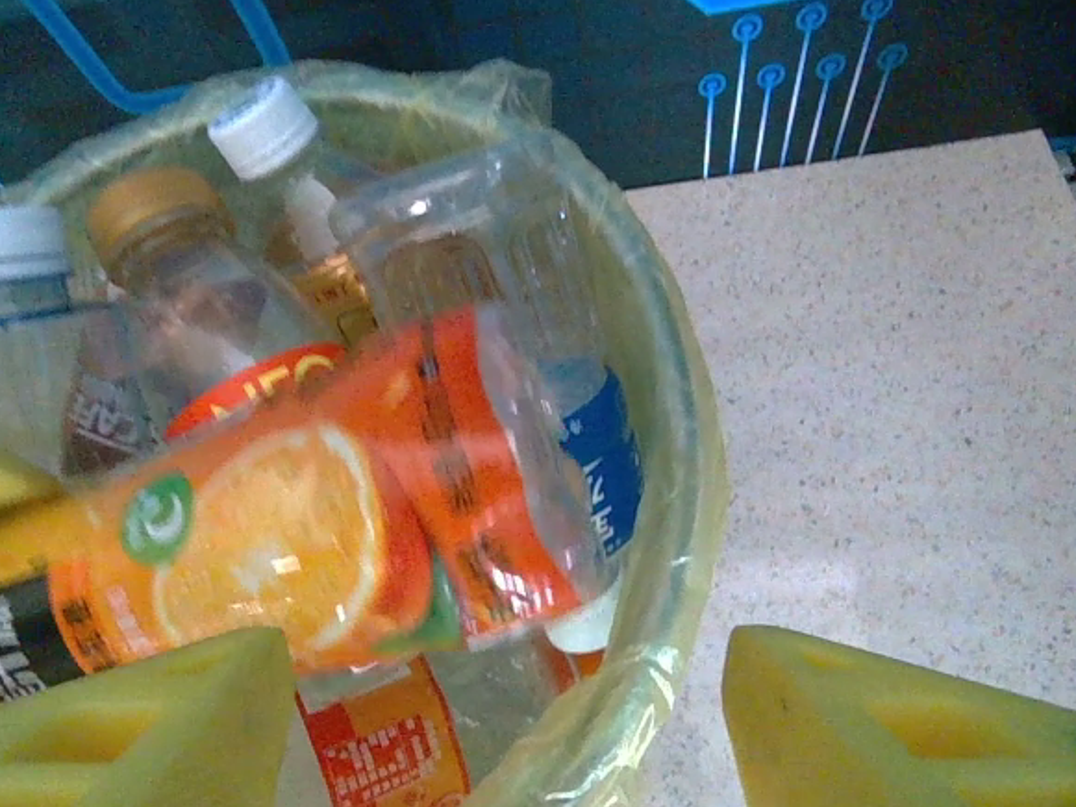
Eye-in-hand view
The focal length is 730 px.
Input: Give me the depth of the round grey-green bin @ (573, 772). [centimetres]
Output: 14.3 centimetres
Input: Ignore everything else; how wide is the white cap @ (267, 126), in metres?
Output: 0.029 metres
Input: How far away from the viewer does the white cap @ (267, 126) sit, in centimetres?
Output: 21.5 centimetres
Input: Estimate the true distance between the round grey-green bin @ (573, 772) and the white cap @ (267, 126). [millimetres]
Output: 190 millimetres
